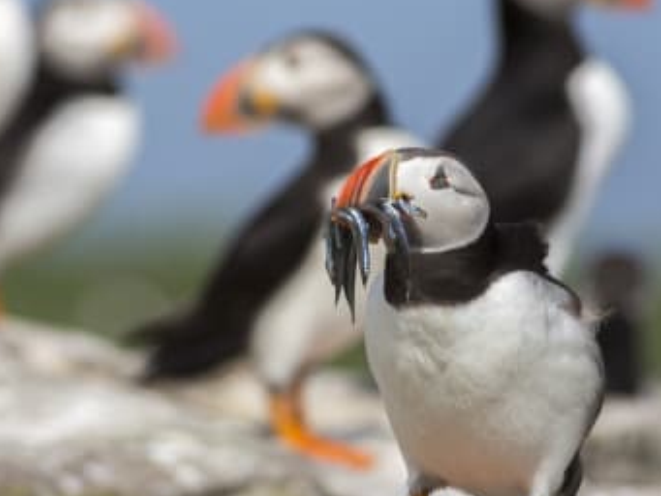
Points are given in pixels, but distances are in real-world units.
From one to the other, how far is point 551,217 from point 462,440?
38.7 ft

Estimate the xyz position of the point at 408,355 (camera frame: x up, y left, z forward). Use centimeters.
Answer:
(-21, -15, 810)

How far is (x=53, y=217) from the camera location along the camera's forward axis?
78.4 feet

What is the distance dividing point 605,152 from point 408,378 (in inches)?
481

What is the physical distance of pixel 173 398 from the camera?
21744 millimetres

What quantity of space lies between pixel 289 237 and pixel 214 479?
3.06 meters

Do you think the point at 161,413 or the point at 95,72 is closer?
the point at 161,413

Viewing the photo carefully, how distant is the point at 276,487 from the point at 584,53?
25.0 ft

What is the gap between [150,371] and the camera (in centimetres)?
1931

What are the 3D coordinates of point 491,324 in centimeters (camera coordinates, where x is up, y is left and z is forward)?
(-15, -31, 804)

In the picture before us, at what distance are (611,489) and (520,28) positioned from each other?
799cm

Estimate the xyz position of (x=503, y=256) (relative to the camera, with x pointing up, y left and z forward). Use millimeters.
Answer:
(-17, -335, 8183)

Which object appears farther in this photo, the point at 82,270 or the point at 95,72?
the point at 82,270

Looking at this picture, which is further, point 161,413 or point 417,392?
point 161,413

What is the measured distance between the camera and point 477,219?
314 inches

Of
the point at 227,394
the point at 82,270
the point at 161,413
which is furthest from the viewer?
the point at 82,270

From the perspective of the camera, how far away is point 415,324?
805 centimetres

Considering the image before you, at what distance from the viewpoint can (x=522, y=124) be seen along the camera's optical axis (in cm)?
2007

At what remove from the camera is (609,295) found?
26.9 m

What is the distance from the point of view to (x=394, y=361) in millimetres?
8158

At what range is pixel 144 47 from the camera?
2494 cm

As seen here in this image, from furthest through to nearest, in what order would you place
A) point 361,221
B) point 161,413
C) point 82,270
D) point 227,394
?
1. point 82,270
2. point 227,394
3. point 161,413
4. point 361,221

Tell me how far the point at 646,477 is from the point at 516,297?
34.3 feet
